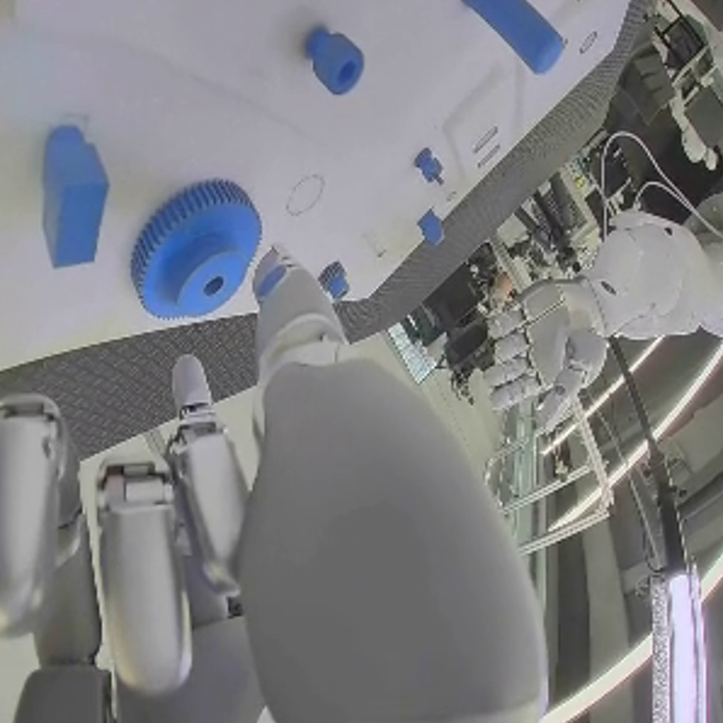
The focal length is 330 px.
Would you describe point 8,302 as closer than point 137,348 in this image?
Yes

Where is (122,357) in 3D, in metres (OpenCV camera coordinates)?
(-0.137, -0.006, 0.158)

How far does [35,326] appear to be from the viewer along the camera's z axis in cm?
8.8

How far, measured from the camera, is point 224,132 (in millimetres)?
102

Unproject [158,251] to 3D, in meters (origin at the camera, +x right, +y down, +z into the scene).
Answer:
(-0.073, -0.035, 0.104)

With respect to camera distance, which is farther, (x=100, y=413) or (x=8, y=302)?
(x=100, y=413)

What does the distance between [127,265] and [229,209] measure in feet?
0.153

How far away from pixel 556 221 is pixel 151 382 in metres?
0.944

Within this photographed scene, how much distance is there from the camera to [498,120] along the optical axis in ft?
0.787

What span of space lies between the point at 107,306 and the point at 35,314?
35 millimetres

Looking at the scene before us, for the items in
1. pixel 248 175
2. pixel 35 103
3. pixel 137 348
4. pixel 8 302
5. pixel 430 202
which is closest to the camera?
pixel 35 103

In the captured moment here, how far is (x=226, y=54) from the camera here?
3.11 inches

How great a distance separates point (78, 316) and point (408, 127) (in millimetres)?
192

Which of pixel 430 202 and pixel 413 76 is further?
pixel 430 202

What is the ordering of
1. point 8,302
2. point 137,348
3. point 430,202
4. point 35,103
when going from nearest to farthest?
1. point 35,103
2. point 8,302
3. point 137,348
4. point 430,202

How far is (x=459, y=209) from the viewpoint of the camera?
40.2cm

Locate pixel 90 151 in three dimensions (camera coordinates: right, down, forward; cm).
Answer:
(-6.3, -4.5, 5.8)

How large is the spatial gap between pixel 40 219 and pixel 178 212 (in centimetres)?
4.9

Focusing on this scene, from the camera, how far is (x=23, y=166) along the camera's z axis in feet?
0.171

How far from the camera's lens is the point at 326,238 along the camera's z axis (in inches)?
8.87

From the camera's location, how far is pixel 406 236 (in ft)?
1.117

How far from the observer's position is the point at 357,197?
8.26 inches

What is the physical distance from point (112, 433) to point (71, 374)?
95 millimetres
